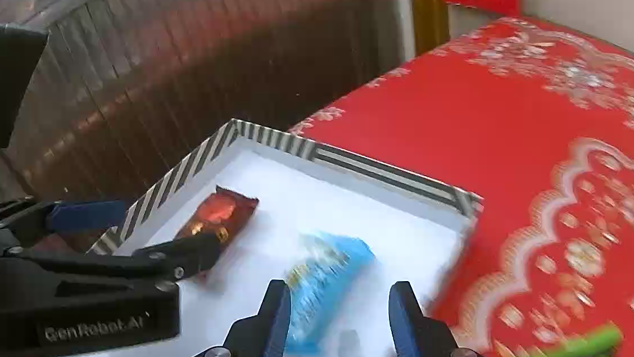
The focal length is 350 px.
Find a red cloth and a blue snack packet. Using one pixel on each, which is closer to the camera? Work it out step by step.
Red cloth: pixel (629, 195), depth ~ 20.9 cm
Blue snack packet: pixel (321, 279), depth ~ 18.6 cm
Comparison: 18.6 < 20.9
Answer: blue snack packet
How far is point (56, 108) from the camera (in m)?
0.33
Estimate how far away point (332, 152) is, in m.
0.24
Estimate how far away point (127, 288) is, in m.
0.10
